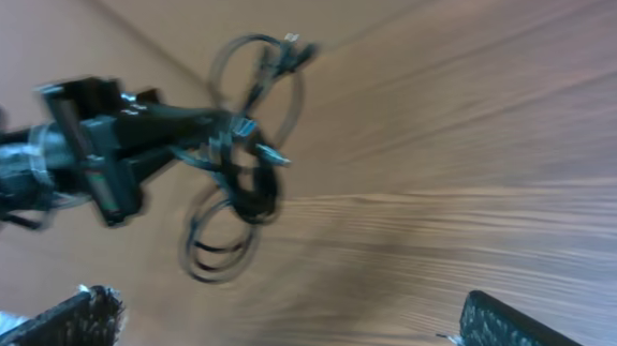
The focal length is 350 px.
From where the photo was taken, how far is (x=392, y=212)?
44.4 cm

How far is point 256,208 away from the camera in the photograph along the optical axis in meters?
0.262

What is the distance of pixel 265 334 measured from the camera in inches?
19.46

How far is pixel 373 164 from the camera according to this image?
508 millimetres

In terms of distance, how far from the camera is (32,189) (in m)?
0.218

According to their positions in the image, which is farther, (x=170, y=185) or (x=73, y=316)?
(x=170, y=185)

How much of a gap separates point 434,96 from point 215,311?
19.74 inches

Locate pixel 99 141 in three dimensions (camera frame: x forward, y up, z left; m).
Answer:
(0.208, 0.019, 0.128)

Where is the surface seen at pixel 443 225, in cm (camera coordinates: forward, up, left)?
(38.7, -5.8, -14.8)

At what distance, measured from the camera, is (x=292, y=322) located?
470mm

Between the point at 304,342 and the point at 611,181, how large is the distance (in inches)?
14.28

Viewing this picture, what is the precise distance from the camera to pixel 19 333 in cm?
6.4

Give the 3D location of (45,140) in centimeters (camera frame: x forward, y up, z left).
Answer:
(21.3, 2.0, 16.7)

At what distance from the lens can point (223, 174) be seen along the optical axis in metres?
0.241

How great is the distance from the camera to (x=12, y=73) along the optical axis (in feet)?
2.655

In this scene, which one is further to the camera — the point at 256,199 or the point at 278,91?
the point at 278,91

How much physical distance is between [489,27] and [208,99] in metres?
0.875

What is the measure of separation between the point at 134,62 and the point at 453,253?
3.280 feet

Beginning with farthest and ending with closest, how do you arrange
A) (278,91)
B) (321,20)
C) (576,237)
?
1. (278,91)
2. (321,20)
3. (576,237)

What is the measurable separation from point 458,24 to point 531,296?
396 millimetres

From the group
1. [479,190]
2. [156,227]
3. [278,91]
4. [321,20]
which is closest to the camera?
[479,190]

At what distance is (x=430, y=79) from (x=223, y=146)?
37.5cm

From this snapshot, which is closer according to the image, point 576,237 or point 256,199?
point 256,199
